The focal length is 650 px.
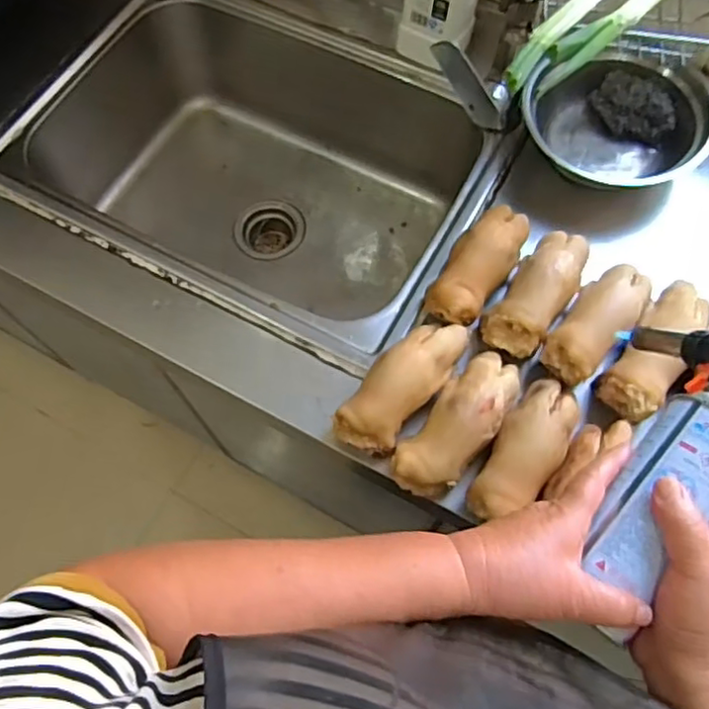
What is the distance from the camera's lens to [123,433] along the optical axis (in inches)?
55.17

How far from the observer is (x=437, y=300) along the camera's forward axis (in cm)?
65.8

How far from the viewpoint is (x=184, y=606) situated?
329 mm

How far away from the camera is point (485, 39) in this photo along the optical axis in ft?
2.743

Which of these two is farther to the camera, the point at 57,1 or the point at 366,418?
the point at 57,1

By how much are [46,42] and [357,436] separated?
2.405 ft

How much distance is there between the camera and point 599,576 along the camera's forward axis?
0.398m

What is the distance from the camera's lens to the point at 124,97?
3.003 ft

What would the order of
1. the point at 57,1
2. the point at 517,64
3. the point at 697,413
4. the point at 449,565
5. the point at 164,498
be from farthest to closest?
the point at 164,498 > the point at 57,1 > the point at 517,64 > the point at 697,413 > the point at 449,565

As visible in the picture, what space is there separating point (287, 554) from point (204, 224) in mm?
727

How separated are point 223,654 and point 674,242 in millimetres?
753

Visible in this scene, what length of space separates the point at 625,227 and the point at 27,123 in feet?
2.490

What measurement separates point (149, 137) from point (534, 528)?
85.3cm

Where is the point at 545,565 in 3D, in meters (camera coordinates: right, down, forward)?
(0.109, 0.121, 0.377)

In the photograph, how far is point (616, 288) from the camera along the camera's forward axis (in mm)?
640

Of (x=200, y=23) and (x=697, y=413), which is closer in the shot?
(x=697, y=413)

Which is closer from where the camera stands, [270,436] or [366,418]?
[366,418]

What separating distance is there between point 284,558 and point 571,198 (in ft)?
2.076

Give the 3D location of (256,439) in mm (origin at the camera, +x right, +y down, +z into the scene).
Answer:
(-185, 160, 1216)

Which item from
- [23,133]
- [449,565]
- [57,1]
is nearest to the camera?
[449,565]

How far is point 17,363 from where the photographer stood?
140.9cm

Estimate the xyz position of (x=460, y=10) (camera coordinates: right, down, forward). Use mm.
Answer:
(123, -404, 767)

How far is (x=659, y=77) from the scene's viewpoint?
0.765m
